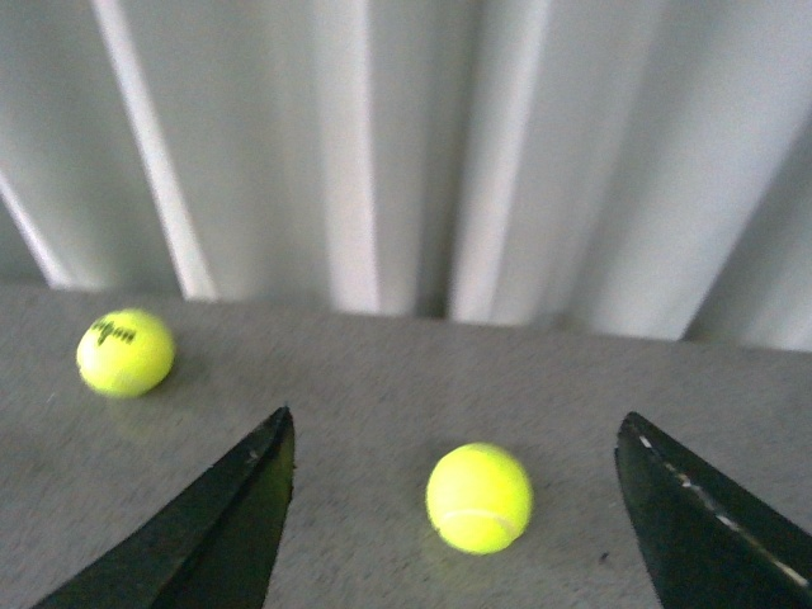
Edge to edge, the yellow ball spans 6.9 cm.
